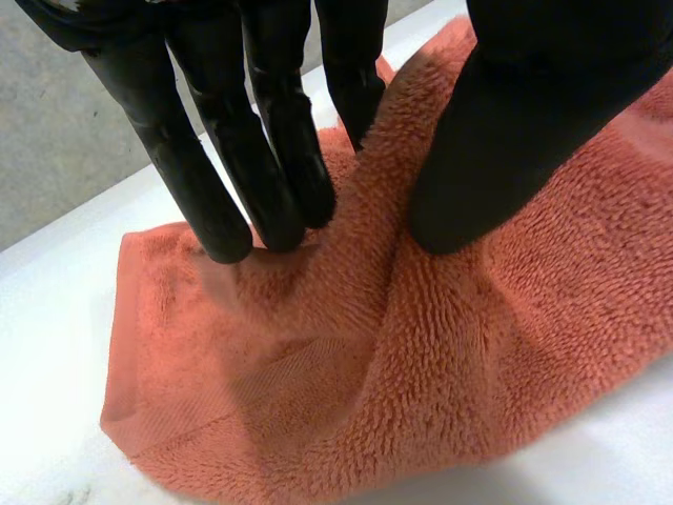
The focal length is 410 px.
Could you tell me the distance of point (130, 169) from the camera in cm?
65.6

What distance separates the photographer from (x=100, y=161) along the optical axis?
0.633 m

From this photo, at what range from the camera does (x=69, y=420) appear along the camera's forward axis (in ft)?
0.769

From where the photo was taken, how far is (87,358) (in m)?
0.285

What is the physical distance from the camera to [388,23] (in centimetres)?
77.4

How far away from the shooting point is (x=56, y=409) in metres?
0.249

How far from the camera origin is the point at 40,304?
39.4cm

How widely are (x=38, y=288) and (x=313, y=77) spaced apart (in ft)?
1.679

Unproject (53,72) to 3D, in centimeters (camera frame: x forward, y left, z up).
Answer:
(56.8, 39.5, 25.6)

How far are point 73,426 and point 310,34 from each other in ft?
2.271

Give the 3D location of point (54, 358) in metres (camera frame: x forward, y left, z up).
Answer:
(0.303, 0.210, -0.076)

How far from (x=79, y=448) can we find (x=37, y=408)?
7.3 centimetres

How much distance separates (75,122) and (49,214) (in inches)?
5.70

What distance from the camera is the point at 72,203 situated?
63.3 cm

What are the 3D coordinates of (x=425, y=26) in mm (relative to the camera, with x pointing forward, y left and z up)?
(712, -152, 398)

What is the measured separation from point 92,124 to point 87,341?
1.445ft

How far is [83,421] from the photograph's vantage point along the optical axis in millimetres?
229

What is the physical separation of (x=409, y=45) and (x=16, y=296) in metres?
0.647
